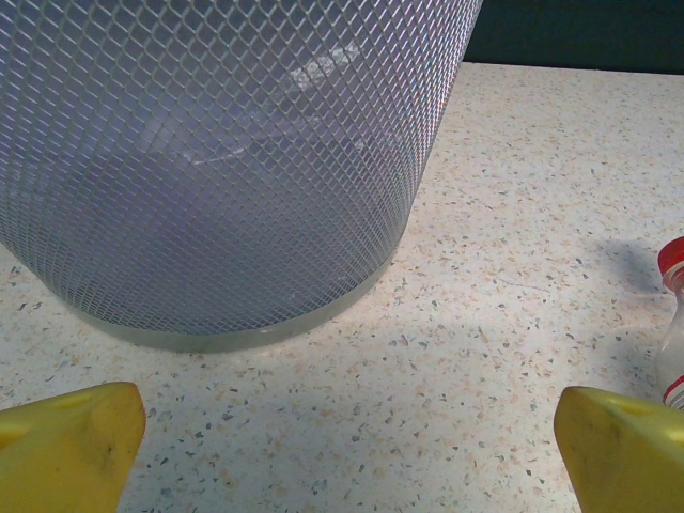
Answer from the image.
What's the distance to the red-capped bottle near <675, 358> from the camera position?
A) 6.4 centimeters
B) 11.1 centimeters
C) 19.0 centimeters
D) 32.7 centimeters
C
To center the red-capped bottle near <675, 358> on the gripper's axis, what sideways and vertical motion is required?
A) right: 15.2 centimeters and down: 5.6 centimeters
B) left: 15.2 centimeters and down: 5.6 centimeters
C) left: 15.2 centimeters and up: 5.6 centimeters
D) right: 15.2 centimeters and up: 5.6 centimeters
A
